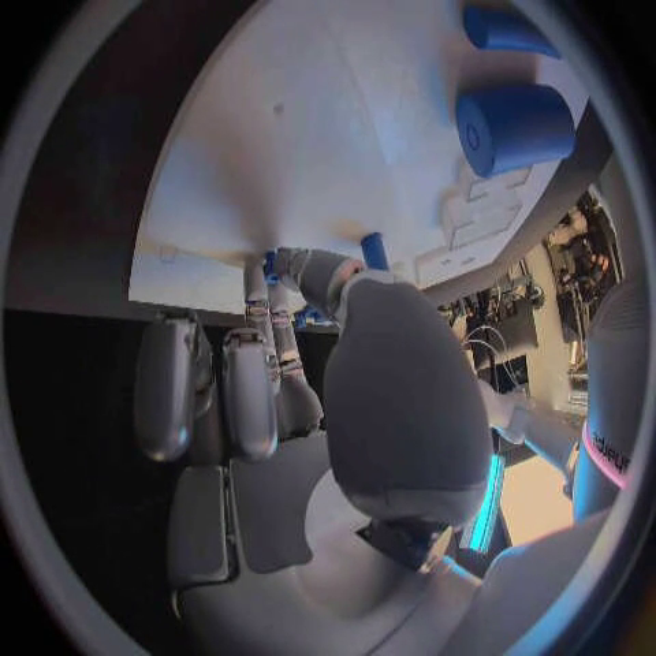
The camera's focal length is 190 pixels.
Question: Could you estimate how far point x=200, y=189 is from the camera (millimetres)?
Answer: 67 mm

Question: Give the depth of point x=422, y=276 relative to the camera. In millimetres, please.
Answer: 250 mm

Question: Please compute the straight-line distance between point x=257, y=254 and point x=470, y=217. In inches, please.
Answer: 6.6 in

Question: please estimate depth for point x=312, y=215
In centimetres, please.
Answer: 10.7 cm

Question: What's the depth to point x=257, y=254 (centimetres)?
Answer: 12.7 cm

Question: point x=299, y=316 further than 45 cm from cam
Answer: no

